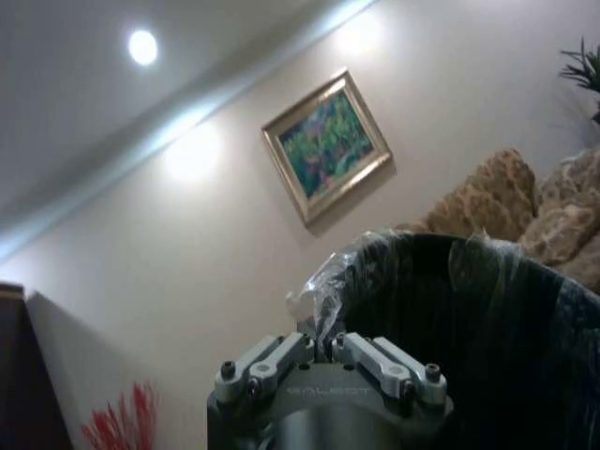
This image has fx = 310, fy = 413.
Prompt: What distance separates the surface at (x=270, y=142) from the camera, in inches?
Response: 91.0

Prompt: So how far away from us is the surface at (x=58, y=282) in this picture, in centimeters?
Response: 207.2

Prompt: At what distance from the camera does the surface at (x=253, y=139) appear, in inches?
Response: 92.5

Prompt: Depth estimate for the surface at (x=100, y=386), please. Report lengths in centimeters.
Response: 195.5

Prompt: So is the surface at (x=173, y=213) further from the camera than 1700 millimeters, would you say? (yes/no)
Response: yes

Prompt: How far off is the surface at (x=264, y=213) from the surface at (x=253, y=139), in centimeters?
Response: 45.6

